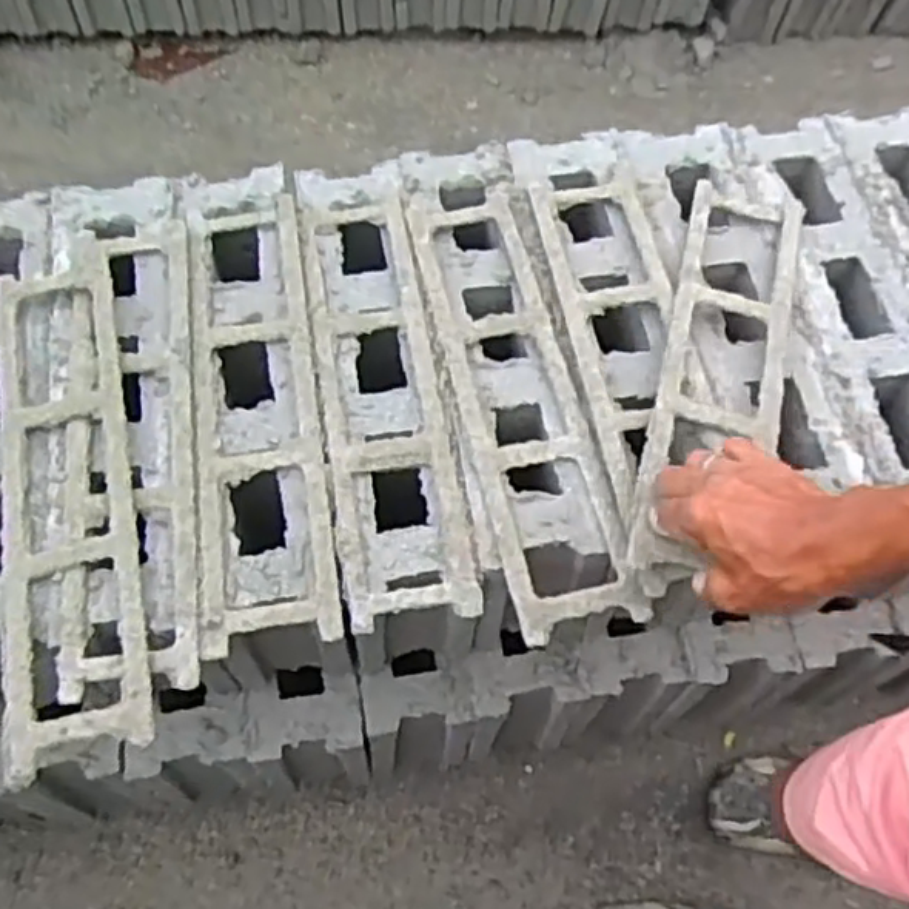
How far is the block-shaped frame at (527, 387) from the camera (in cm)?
70.4
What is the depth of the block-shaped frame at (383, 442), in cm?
71.3
